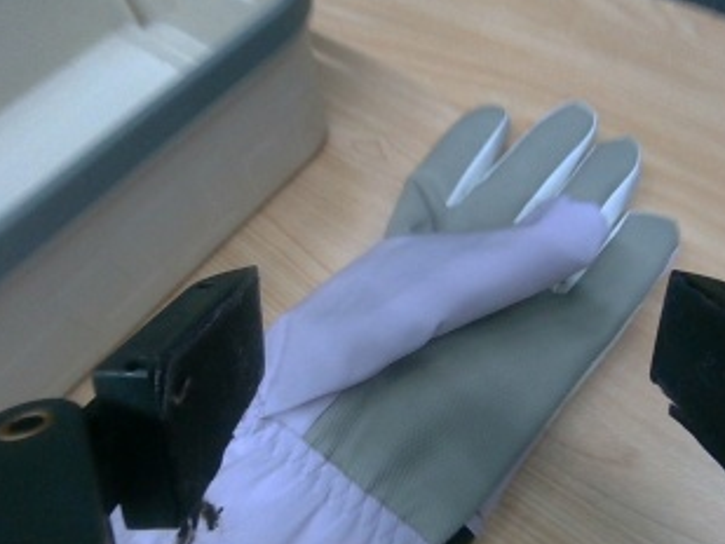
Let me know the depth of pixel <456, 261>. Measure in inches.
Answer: 6.6 inches
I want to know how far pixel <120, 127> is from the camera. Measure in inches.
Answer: 6.6 inches
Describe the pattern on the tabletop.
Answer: The tabletop has a light wood-grain pattern.
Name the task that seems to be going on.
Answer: Picking up a glove
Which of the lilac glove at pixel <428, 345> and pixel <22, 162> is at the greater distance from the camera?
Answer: pixel <22, 162>
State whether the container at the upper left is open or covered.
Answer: The container is open at the top.
